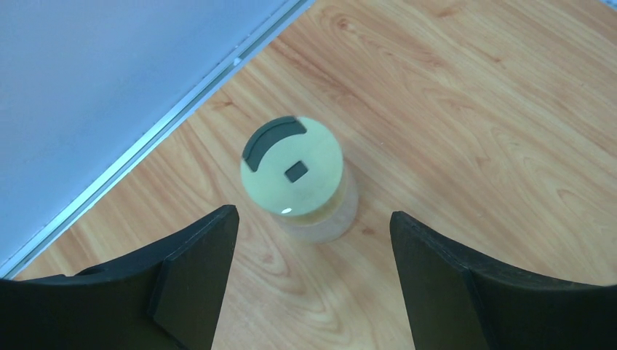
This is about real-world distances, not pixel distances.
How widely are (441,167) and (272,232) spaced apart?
138 mm

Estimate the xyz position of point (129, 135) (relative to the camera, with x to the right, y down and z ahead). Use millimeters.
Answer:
(-187, -43, 316)

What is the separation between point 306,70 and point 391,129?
3.51 inches

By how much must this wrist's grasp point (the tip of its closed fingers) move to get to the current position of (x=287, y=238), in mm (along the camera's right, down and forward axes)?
(-20, 27, 89)

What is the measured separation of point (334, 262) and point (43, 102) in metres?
0.25

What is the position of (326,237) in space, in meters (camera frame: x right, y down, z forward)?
(0.008, 0.040, 0.214)

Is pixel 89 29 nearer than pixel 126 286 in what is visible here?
No

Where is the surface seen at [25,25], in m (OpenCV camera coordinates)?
(-0.180, -0.095, 0.194)

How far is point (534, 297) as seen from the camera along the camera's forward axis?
5.2 cm

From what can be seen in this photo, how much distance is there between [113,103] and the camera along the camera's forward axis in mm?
276

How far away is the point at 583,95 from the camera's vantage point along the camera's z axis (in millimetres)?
237

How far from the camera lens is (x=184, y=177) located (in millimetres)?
261

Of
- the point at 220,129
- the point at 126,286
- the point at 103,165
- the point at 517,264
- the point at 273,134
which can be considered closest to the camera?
the point at 126,286

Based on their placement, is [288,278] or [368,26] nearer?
[288,278]

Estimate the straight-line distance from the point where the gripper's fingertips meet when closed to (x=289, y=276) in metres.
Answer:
0.10

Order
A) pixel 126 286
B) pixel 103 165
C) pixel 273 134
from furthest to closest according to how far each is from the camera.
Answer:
pixel 103 165
pixel 273 134
pixel 126 286

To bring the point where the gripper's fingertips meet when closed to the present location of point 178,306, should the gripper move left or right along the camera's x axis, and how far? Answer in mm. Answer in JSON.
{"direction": "left", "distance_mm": 38}

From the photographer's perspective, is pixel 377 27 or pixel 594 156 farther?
pixel 377 27

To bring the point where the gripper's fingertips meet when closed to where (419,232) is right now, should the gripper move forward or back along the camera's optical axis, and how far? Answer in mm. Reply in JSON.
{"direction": "back", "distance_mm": 38}

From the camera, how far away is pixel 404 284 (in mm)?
126

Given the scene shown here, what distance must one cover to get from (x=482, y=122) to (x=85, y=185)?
37.5 centimetres

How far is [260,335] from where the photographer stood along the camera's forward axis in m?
0.23

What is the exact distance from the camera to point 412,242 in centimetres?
11.7

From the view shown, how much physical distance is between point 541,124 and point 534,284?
0.22 m

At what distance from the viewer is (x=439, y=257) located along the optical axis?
0.300ft

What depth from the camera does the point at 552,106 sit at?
0.24 m

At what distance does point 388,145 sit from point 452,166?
5.1cm
